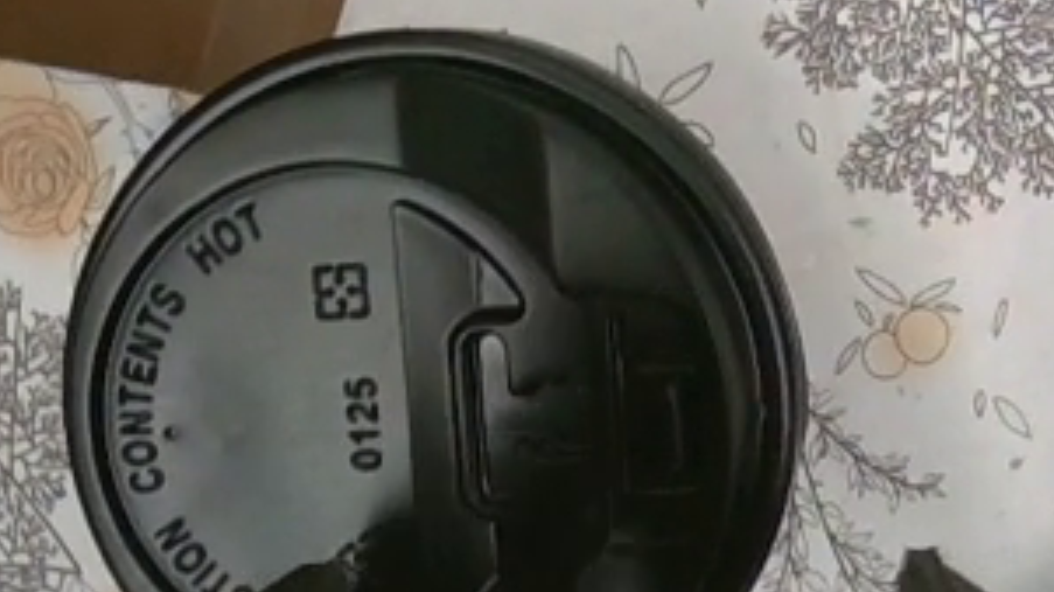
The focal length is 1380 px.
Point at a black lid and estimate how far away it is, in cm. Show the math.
Position in the image: (435, 317)
Edges: (121, 193), (750, 580)
Size in the image = √((750 − 121)² + (580 − 193)²) = 739 px
True size ≈ 8.5 cm
Distance = focal length × true size ÷ size in the image = 1380 × 8.5 ÷ 739 = 15.9 cm
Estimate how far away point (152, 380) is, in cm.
16.4
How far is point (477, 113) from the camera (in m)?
0.147
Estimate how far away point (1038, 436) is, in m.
0.248
